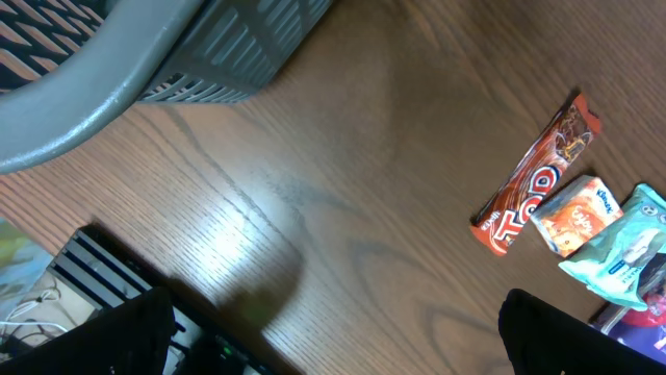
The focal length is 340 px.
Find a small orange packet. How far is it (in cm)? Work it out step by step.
Location: (569, 219)
Opposite edges: (544, 238), (608, 191)
Span in the image = √((608 - 544)² + (238 - 191)²) = 79 px
Physical span ≈ 7.7 cm
Distance = focal length × physical span / span in the image = 340 × 7.7 / 79 = 33.1 cm
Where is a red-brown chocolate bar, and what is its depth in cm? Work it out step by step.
Location: (572, 129)
Opposite edges: (485, 242), (587, 110)
Span in the image = √((587 - 485)² + (242 - 110)²) = 167 px
Physical span ≈ 17.0 cm
Distance = focal length × physical span / span in the image = 340 × 17.0 / 167 = 34.6 cm
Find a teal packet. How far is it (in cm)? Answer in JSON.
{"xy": [625, 250], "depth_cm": 33.2}
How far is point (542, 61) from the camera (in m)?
0.349
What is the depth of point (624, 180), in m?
0.363
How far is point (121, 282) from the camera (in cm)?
35.9
